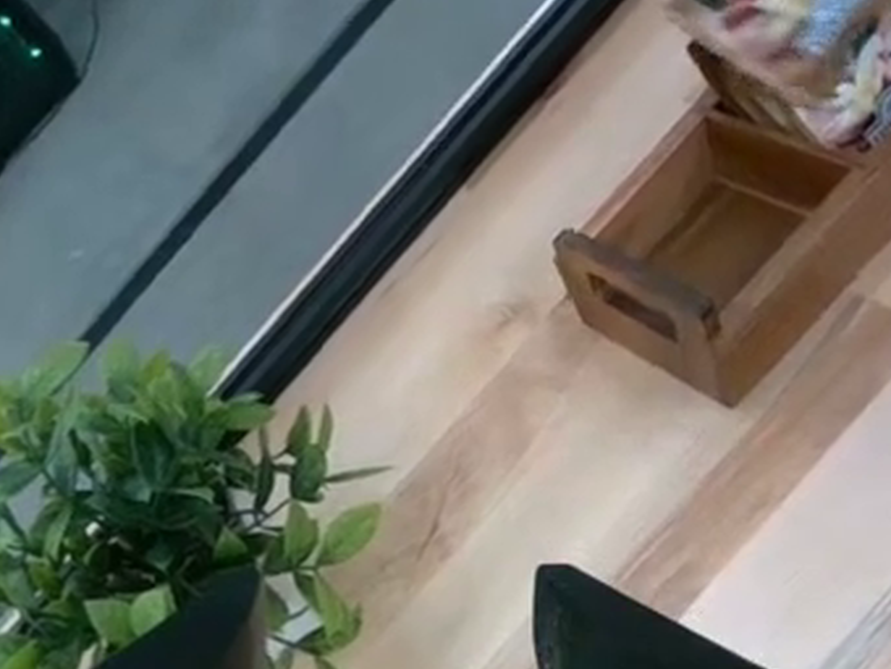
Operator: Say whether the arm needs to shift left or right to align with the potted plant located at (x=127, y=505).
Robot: left
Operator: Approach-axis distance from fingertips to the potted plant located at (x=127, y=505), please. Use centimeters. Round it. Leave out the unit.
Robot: 18
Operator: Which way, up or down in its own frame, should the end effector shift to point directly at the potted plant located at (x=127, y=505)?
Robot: down
